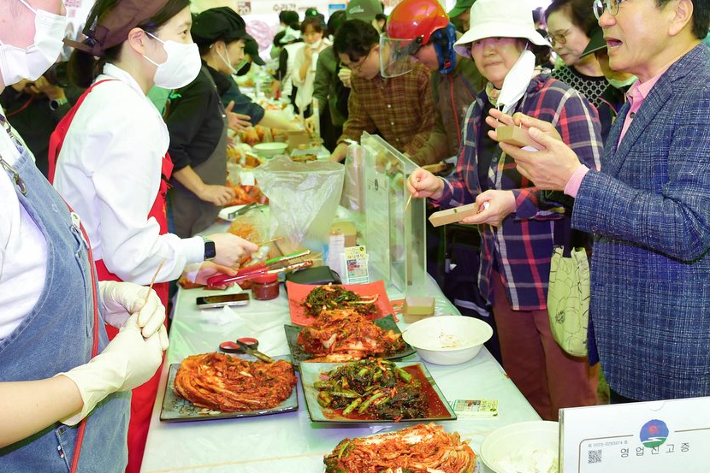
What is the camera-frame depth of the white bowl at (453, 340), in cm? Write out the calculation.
Opposite edges: (402, 335), (492, 335)
True span parallel to the image plane ≈ 27.7 cm
Span in pixels = 492 − 402 = 90 px
Focal length ≈ 730 px
Depth = focal length × true span ÷ span in pixels = 730 × 27.7 ÷ 90 = 224.7 cm
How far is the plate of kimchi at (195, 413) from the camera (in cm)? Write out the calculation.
Opposite edges: (163, 393), (298, 393)
True span parallel to the image plane ≈ 35.9 cm
Span in pixels = 298 − 163 = 135 px
Depth = focal length × true span ÷ span in pixels = 730 × 35.9 ÷ 135 = 194.1 cm
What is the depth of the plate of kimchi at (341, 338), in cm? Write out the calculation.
Opposite edges: (289, 342), (402, 335)
True span parallel to the image plane ≈ 33.9 cm
Span in pixels = √((402 − 289)² + (342 − 335)²) = 113 px
Depth = focal length × true span ÷ span in pixels = 730 × 33.9 ÷ 113 = 219.0 cm
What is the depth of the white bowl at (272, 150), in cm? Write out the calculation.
Opposite edges: (253, 151), (288, 145)
True span parallel to the image plane ≈ 26.8 cm
Span in pixels = √((288 − 253)² + (151 − 145)²) = 36 px
Depth = focal length × true span ÷ span in pixels = 730 × 26.8 ÷ 36 = 543.4 cm
